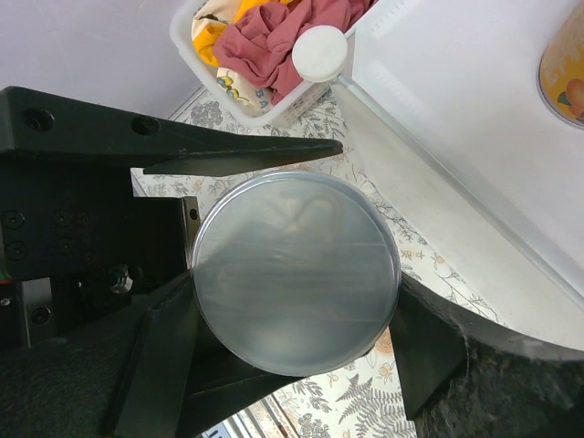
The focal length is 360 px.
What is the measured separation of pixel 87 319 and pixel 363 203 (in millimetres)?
112

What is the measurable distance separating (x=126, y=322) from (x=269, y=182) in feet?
0.20

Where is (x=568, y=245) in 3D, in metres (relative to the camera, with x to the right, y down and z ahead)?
(0.137, 0.011, 0.176)

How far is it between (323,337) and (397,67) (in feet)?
0.55

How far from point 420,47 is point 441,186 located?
0.274 feet

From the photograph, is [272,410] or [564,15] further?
[272,410]

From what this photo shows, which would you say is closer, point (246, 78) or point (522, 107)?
point (522, 107)

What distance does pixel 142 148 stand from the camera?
13.1cm

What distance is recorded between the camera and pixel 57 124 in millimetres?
117

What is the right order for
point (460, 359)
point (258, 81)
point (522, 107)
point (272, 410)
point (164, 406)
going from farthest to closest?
point (272, 410), point (258, 81), point (522, 107), point (164, 406), point (460, 359)

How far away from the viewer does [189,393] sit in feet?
0.38

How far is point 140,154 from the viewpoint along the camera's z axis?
0.428 feet

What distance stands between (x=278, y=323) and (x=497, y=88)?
0.585 feet

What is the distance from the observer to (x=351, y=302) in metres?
0.12

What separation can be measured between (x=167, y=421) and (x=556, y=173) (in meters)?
0.21

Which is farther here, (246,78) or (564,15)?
(246,78)

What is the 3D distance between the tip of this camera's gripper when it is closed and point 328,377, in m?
0.40

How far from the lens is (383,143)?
0.26 meters

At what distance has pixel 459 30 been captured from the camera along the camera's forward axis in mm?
207

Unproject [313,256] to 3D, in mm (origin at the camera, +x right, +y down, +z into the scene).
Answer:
(6, 11, 121)

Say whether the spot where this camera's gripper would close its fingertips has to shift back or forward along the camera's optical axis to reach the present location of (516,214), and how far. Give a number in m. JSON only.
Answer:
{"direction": "forward", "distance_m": 0.035}

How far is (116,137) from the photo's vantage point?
0.13m

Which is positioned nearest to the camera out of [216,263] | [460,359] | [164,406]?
[460,359]

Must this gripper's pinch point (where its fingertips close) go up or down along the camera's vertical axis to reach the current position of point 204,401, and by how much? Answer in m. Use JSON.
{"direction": "down", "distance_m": 0.045}

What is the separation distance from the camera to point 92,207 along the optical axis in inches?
5.30

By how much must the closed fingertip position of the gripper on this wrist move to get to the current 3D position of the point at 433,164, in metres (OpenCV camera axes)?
(0.079, -0.052, 0.053)

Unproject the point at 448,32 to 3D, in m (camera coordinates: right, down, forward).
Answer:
(0.090, -0.112, 0.208)
